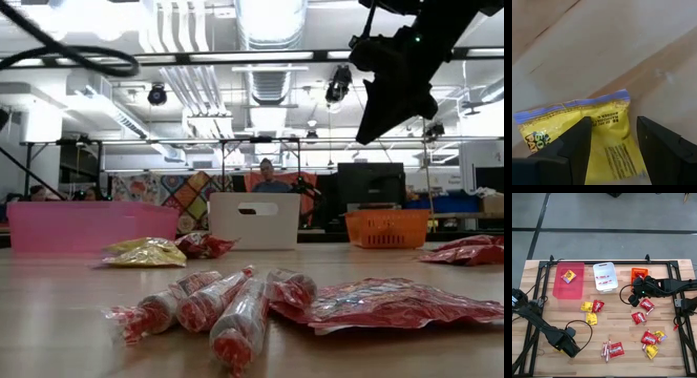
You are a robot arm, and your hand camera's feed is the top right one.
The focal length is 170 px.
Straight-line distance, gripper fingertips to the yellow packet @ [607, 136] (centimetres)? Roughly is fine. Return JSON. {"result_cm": 1}
